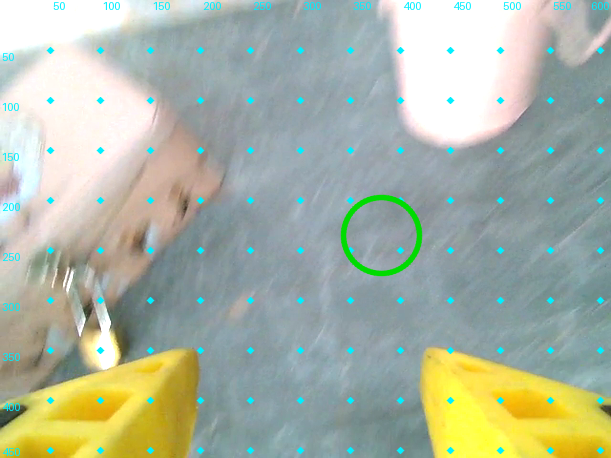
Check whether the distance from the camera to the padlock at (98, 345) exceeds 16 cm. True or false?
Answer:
true
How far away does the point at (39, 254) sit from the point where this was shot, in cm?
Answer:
22.5 cm from the camera.
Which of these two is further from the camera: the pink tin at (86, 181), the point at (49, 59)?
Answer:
Looks like the point at (49, 59).
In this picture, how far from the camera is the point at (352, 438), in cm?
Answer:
Looks like 20.5 cm.
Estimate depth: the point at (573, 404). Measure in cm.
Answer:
It's 6.4 cm away.
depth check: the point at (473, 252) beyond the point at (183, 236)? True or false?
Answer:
false
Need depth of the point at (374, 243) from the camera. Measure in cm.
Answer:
25.0 cm, roughly.
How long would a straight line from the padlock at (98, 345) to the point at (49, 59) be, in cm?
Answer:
roughly 24.4 cm
